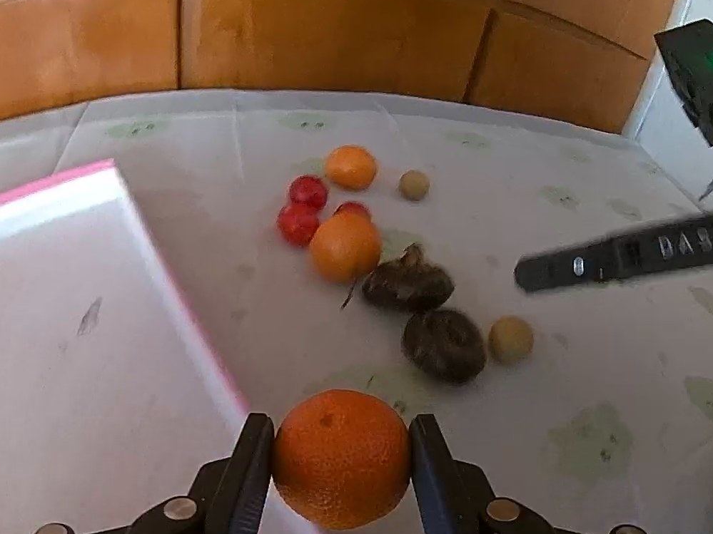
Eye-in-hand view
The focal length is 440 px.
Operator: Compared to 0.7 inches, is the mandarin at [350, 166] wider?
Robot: yes
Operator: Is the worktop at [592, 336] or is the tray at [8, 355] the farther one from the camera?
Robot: worktop
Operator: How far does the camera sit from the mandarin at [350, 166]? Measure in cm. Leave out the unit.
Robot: 32
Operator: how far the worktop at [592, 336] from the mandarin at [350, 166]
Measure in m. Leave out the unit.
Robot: 0.21
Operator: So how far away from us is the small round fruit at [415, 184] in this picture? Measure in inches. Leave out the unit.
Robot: 13
